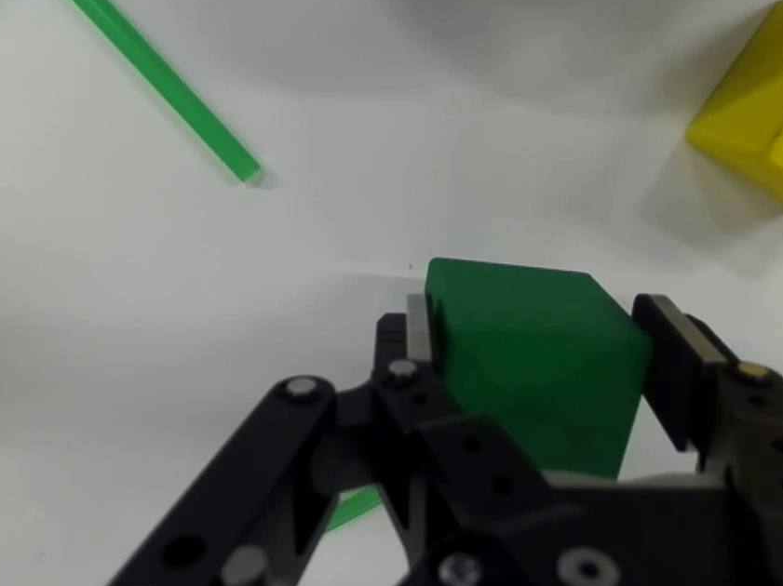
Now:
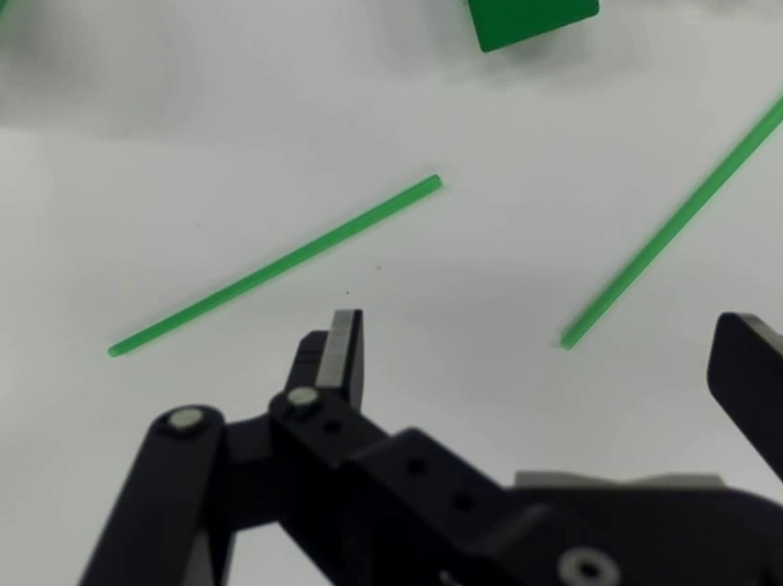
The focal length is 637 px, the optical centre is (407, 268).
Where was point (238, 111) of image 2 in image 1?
[98, 403]
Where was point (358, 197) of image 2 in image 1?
hidden
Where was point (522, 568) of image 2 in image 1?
on the gripper
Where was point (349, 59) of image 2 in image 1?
[254, 335]
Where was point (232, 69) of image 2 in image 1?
[88, 350]
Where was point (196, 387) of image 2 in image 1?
out of view
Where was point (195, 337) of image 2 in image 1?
out of view
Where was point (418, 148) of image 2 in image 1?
hidden
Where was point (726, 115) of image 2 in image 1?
hidden
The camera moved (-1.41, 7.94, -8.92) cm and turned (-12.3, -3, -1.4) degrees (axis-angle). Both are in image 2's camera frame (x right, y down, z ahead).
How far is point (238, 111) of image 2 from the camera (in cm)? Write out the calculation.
Match in image 1: (98, 403)
Lens distortion: small
Without the rotation = (98, 403) rotated by (12.3, 3, 1.4) degrees = (143, 256)
Shift in y = 256 - 111 = 145 px
Pixels from centre = 256 - 268 = -12 px
Depth = (focal length × move down - pixels from centre × move ahead) / shift = (637 × 7.94 - (-12) × (-8.92)) / 145 = (5057.78 - 107.04) / 145 = 4950.74 / 145 = 34.1 cm
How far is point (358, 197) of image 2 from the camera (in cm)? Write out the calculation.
Match in image 1: hidden, so can't triangulate
Estimated depth ≈ 36.1 cm
